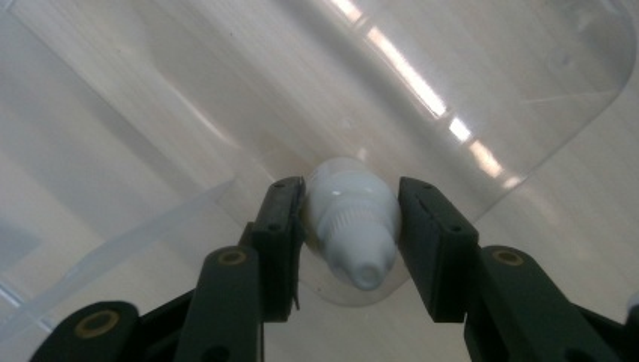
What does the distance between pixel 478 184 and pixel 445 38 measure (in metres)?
0.066

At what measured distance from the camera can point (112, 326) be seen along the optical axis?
5.3 cm

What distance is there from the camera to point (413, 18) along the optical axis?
0.446 feet

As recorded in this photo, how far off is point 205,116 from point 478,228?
13.7 cm

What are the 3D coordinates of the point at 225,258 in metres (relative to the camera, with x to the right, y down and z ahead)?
(-0.020, 0.017, 0.070)

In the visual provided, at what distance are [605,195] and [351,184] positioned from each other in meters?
0.133

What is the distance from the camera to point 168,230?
0.163m

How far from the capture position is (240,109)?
148 millimetres

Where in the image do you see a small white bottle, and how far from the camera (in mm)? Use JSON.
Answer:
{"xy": [351, 222], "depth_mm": 77}

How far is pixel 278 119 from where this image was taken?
0.148 metres

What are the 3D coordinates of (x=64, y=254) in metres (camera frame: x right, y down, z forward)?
(-0.133, 0.038, 0.170)

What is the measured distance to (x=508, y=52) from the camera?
5.37 inches

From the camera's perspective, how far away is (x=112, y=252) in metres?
0.168

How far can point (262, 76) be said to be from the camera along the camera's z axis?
0.145 metres

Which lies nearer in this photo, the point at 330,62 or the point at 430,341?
the point at 330,62

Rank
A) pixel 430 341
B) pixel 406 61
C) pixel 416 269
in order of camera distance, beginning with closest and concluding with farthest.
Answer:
1. pixel 416 269
2. pixel 406 61
3. pixel 430 341

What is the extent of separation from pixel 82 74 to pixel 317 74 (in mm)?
108

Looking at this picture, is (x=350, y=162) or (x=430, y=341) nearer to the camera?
(x=350, y=162)
